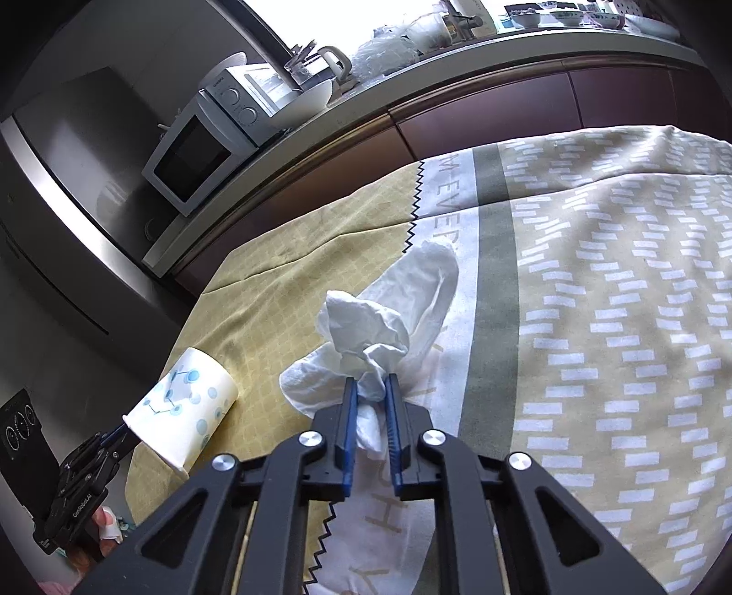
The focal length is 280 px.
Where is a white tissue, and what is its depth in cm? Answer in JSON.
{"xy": [377, 333], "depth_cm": 12.5}
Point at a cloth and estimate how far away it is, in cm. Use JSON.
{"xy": [580, 350], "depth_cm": 9.0}
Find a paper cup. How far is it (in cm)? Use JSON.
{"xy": [176, 418], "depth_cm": 14.2}
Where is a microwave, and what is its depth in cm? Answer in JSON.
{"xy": [204, 147], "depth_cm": 55.0}
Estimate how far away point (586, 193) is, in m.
0.119
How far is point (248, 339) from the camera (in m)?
0.224
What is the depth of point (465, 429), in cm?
10.2
